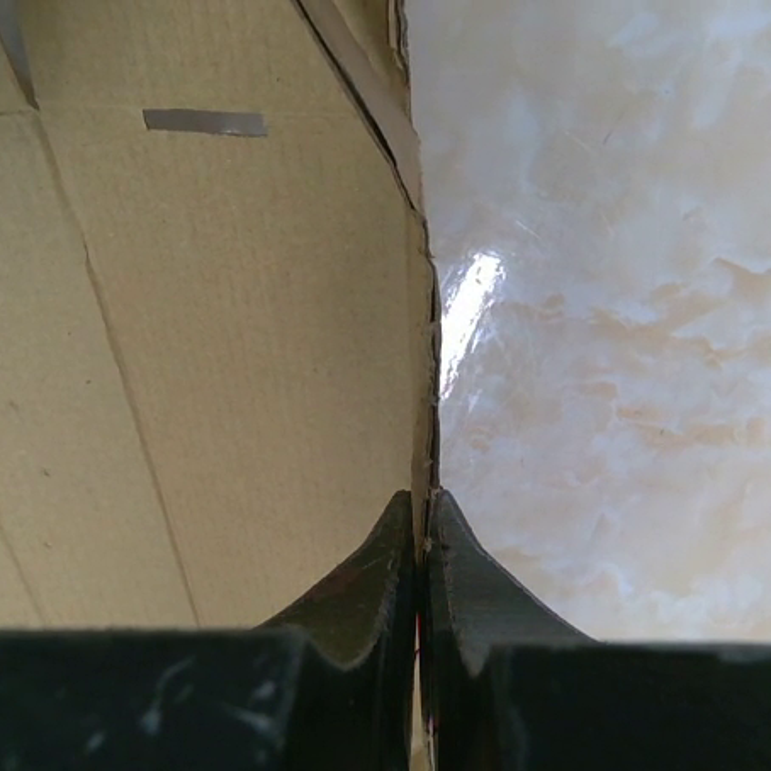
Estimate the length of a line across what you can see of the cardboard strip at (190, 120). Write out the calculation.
True size ≈ 3.1 cm
Edge pixels: (144, 118), (265, 125)
Size in the image = √((265 - 144)² + (125 - 118)²) = 121 px
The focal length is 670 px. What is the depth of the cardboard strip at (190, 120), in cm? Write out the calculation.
Distance from the camera = focal length × true size / size in the image = 670 × 3.1 / 121 = 17.2 cm
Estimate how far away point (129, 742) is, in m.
0.030
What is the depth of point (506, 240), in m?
0.205
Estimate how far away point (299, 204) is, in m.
0.182
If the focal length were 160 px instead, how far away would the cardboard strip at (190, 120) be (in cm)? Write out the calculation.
Distance from the camera = focal length × true size / size in the image = 160 × 3.1 / 121 = 4.1 cm
